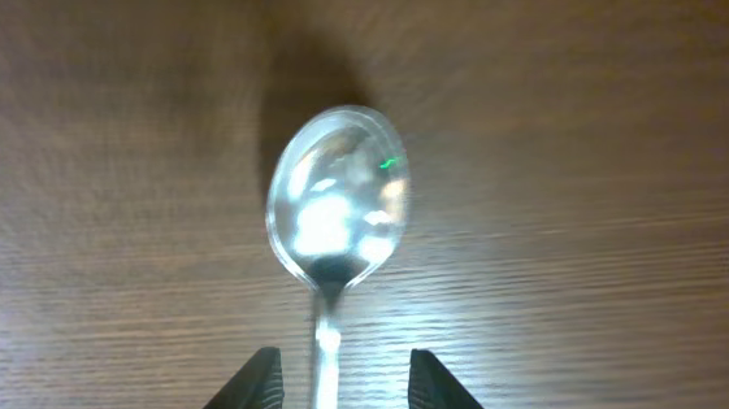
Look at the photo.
The range from the camera to the spot at column 677, row 107 is 0.14 m.
The z-distance from the camera to the spot at column 452, row 117 is 0.13 m.
The spot at column 695, row 126 is at a depth of 0.15 m.
The estimated distance from the spot at column 199, row 246 to the spot at column 156, row 65 is 0.06 m.
Comparing how far the spot at column 386, row 356 and the spot at column 199, row 246 are from the camera, the farther is the spot at column 386, row 356.
The z-distance from the camera to the spot at column 156, row 65 is 0.12 m.
